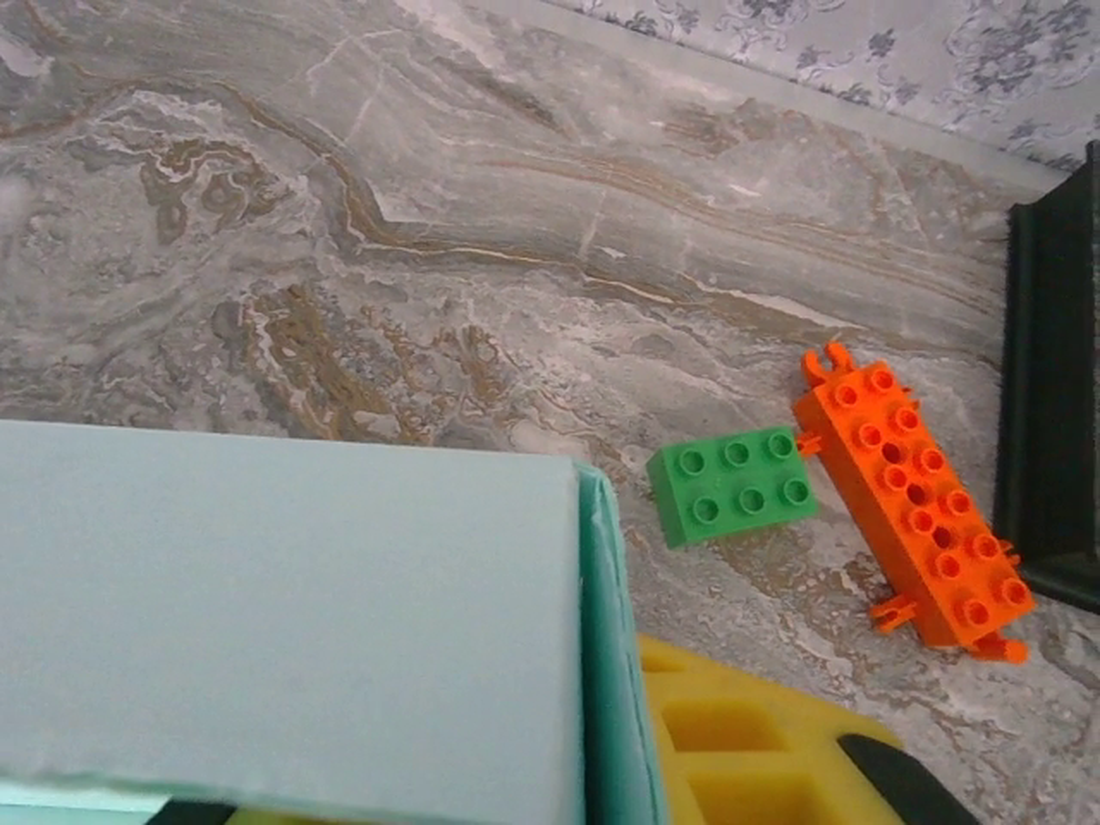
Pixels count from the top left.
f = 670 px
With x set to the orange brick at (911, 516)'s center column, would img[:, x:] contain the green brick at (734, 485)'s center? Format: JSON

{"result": "no"}

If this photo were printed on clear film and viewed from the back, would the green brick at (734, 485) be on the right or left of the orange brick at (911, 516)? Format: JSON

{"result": "right"}

